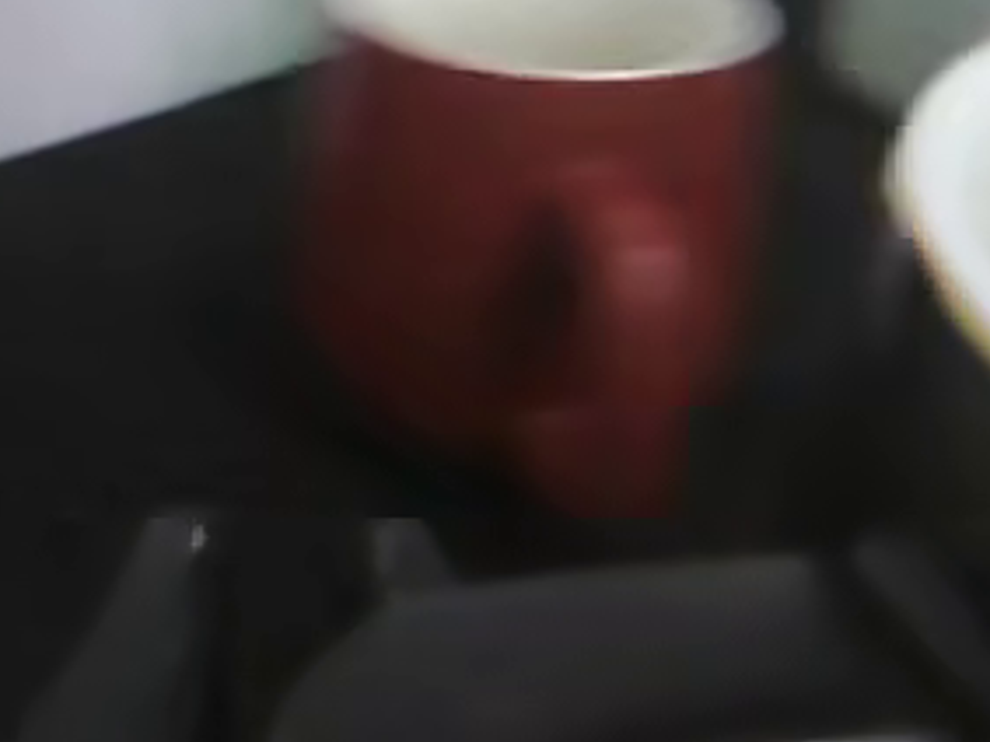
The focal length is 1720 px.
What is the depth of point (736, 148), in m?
0.315
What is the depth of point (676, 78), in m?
0.300
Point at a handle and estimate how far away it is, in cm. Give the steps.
Pixel: (603, 449)
Edges: (589, 520), (644, 185)
Size in the image = √((644 - 589)² + (520 - 185)²) = 339 px
Actual size ≈ 6.0 cm
Depth = focal length · actual size / size in the image = 1720 · 6.0 / 339 = 30.4 cm
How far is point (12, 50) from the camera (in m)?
0.438
